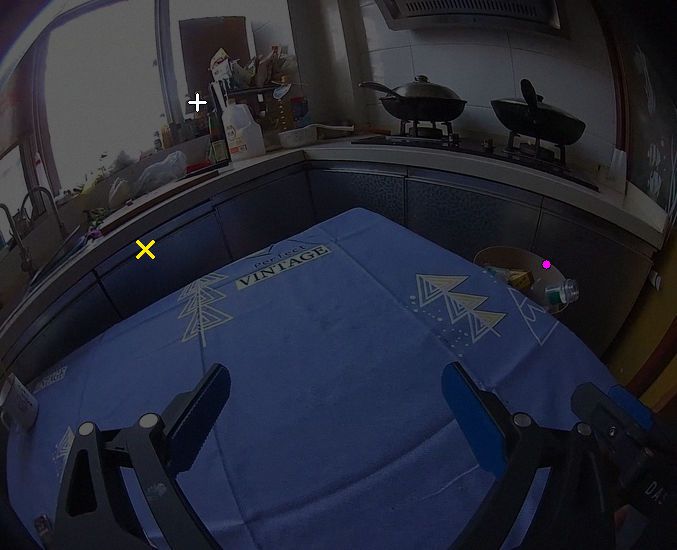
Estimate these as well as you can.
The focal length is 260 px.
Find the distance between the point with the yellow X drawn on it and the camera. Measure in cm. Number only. 52.5
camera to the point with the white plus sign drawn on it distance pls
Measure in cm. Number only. 85.7
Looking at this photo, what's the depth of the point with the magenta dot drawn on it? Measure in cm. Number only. 40.6
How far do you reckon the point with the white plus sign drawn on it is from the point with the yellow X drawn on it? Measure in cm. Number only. 87.8
